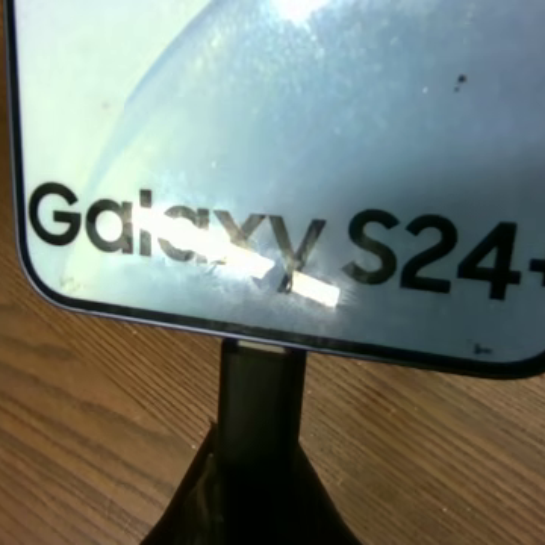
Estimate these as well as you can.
The gap between the jaw tips and the phone is about 2.3 in.
